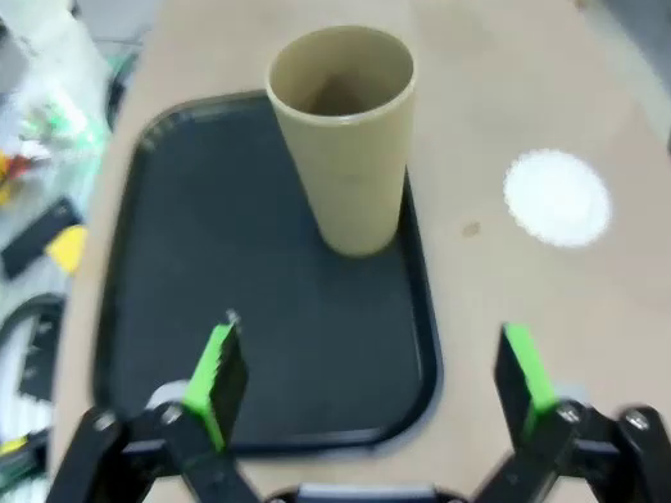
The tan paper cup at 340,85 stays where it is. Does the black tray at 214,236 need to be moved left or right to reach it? Right
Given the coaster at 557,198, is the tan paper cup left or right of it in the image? Left
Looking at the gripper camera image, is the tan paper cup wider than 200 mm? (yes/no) No
